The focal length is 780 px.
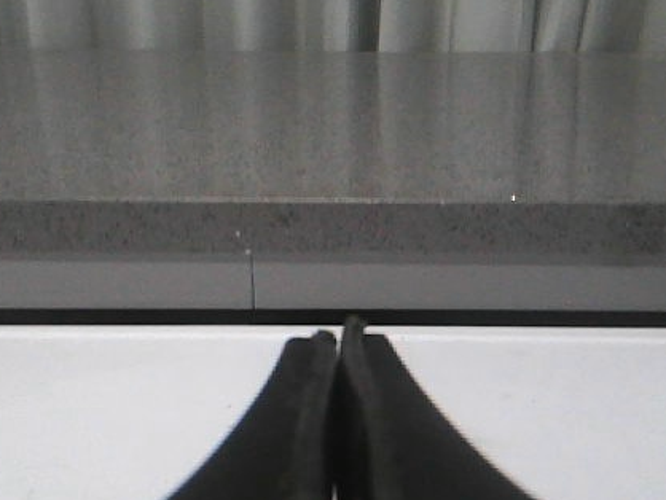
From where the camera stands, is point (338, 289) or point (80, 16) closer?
point (338, 289)

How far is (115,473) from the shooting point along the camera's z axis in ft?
1.358

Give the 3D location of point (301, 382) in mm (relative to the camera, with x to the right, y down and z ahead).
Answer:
(-4, 18, 106)

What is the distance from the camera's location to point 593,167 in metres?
0.576

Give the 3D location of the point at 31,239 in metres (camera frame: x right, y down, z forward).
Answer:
(-0.203, -0.007, 0.529)

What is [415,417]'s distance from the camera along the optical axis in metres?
0.094

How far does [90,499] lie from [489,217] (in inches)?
11.46

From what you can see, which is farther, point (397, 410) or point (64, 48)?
point (64, 48)

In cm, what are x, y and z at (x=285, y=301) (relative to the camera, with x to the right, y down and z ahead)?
(-3.3, 3.7, 55.9)

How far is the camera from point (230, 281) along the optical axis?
55.2cm

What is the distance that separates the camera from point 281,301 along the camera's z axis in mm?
559

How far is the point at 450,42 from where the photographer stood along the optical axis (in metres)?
1.118

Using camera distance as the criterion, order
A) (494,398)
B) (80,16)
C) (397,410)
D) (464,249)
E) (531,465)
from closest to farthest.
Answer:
1. (397,410)
2. (531,465)
3. (494,398)
4. (464,249)
5. (80,16)

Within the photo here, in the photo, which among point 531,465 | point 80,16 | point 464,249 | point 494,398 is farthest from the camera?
point 80,16

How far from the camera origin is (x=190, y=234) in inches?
20.67

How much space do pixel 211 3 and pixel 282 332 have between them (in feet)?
2.338

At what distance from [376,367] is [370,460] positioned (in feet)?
0.083

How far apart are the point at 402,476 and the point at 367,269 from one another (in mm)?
466

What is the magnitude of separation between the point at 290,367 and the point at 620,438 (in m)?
0.375

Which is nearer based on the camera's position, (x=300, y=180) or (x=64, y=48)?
(x=300, y=180)

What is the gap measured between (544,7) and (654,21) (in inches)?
7.40

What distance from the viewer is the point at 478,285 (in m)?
0.551

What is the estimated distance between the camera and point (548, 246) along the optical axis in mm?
522
